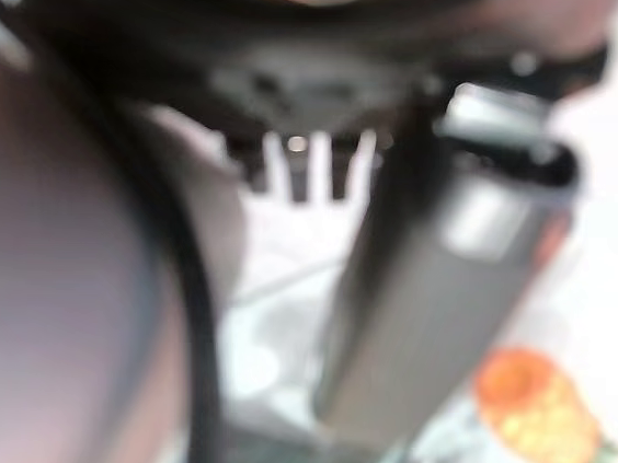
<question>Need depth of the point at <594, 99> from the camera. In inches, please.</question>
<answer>26.6 inches</answer>
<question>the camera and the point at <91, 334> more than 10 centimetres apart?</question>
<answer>nope</answer>
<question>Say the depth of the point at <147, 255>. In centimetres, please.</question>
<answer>6.3 centimetres</answer>
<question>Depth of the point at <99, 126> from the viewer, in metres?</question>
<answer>0.068 metres</answer>
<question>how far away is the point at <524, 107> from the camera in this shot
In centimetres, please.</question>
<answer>5.3 centimetres</answer>
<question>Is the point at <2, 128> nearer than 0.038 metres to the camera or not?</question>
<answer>nope</answer>
